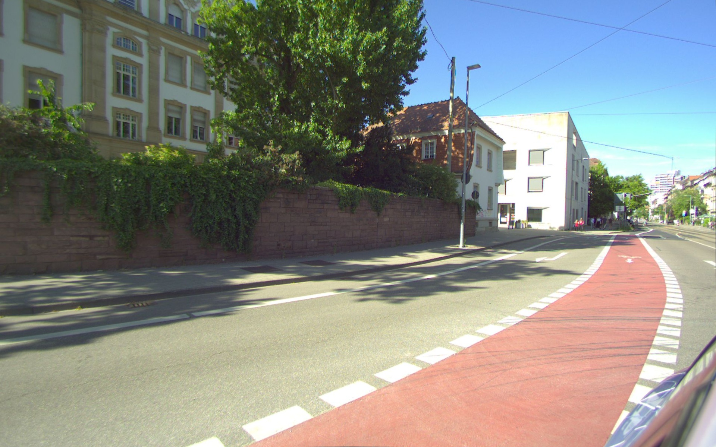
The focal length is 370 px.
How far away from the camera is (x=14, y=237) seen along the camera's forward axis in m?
8.11

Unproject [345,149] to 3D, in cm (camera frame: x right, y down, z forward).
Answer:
(-36, -299, 1654)

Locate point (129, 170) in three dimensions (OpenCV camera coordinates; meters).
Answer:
(-5.50, -1.17, 9.11)

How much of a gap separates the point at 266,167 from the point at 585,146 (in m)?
59.9

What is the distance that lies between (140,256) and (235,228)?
2469 millimetres

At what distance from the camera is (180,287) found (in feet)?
25.1

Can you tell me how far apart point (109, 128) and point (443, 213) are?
24364 mm

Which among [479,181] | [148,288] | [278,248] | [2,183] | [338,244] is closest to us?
[148,288]

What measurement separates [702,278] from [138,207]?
1457 centimetres

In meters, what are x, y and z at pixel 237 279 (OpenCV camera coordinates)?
(-2.68, 1.34, 8.59)

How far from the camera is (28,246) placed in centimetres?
823

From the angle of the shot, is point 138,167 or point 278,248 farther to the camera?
point 278,248

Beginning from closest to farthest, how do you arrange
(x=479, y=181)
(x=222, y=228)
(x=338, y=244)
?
(x=222, y=228) → (x=338, y=244) → (x=479, y=181)

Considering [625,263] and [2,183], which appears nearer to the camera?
[2,183]

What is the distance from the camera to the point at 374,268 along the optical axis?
11.2m

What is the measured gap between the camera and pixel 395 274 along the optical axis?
10262mm

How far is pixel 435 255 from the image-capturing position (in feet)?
46.8

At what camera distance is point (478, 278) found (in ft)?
31.7

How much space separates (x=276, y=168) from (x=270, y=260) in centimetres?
290

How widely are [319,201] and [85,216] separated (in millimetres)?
6825

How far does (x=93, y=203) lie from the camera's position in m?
8.80

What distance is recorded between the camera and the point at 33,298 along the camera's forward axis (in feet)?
21.0

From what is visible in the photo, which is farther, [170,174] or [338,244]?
[338,244]
